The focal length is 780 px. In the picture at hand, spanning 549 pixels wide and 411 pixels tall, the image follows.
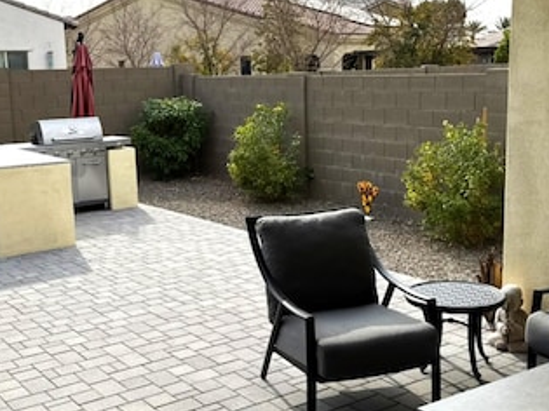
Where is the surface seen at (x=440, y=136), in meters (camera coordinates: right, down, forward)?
(1.83, -0.77, 8.70)

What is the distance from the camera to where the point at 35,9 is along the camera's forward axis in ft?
56.9

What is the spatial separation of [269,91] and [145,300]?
552 centimetres

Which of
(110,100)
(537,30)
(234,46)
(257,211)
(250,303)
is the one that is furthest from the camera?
(234,46)

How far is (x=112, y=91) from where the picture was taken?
41.3ft

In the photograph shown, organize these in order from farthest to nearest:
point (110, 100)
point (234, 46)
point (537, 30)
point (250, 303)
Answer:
point (234, 46) → point (110, 100) → point (250, 303) → point (537, 30)

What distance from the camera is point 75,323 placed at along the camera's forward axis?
5843 millimetres

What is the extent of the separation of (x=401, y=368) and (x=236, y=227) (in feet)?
17.9

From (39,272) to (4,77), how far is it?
5.08m

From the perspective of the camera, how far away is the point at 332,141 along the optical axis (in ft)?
33.6

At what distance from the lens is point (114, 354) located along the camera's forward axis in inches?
204

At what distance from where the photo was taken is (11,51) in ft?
56.7

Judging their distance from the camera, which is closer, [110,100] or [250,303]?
[250,303]

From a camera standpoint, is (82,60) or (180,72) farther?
(180,72)

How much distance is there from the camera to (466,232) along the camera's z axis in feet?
25.5

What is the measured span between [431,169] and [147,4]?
714 inches

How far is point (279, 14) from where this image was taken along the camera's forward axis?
19353 mm

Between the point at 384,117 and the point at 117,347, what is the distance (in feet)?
17.0

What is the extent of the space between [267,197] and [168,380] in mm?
6016

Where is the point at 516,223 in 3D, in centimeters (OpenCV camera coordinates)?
(168, 13, 548)

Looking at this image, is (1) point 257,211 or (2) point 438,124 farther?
(1) point 257,211

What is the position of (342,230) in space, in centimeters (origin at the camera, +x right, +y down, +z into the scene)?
(41, 15, 474)

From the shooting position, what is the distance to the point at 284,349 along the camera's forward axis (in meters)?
4.30
